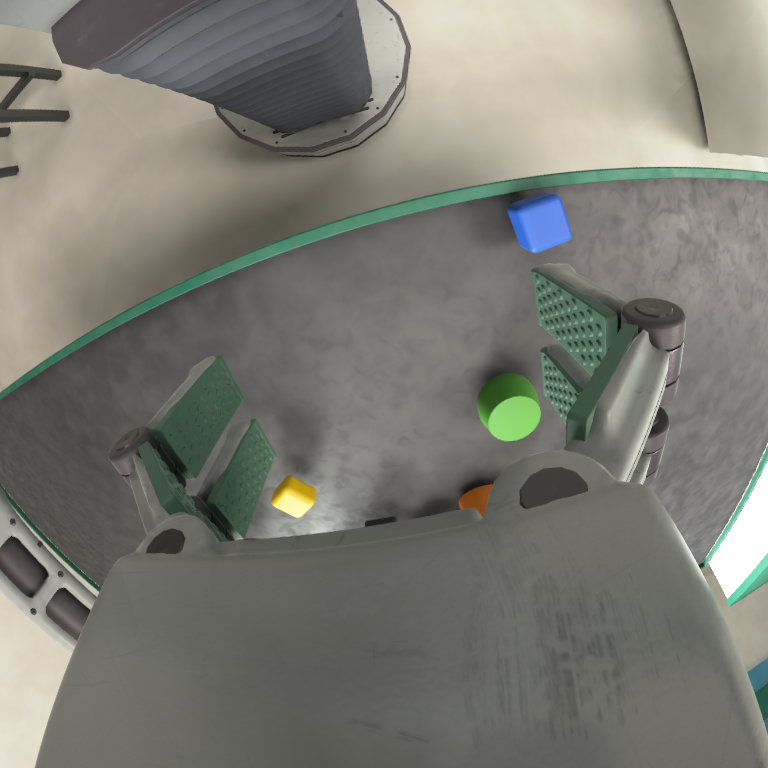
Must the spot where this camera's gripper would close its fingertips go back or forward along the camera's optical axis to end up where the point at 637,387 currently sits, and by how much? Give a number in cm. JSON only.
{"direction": "back", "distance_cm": 7.6}

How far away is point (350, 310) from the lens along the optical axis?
44.7 cm

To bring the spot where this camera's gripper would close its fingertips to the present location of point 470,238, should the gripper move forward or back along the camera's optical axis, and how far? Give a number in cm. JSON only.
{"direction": "forward", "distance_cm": 26.8}

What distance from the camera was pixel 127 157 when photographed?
100.1 centimetres

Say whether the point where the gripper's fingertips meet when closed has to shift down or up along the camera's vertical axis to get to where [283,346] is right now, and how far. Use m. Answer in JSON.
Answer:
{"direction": "up", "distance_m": 0.047}

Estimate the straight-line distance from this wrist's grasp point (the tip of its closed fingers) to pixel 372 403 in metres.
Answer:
0.391

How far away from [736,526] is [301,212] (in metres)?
3.393

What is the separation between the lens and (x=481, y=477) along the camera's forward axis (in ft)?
1.947

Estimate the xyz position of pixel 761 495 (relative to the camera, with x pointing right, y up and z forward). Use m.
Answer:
(2.509, -0.741, 1.380)

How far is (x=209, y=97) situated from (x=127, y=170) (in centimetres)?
106.2

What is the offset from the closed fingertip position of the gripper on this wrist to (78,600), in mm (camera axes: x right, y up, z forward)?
(-270, -195, 68)

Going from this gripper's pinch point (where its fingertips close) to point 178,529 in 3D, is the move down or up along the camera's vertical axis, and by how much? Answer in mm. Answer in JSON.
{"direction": "down", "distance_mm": 27}

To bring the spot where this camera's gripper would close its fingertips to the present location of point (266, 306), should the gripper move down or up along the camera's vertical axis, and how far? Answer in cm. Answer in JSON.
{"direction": "up", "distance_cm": 9.6}

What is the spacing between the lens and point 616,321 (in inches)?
2.72

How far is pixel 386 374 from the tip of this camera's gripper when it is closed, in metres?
0.365

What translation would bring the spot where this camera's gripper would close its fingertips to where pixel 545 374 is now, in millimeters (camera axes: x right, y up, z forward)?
(58, 0, -5)

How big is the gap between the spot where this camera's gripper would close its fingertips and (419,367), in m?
0.362

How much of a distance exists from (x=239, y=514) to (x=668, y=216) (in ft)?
1.899

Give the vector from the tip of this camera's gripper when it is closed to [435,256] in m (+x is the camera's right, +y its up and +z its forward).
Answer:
(0.060, 0.148, 0.281)

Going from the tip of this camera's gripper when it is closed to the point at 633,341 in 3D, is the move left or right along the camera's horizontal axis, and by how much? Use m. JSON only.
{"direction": "right", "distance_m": 0.047}
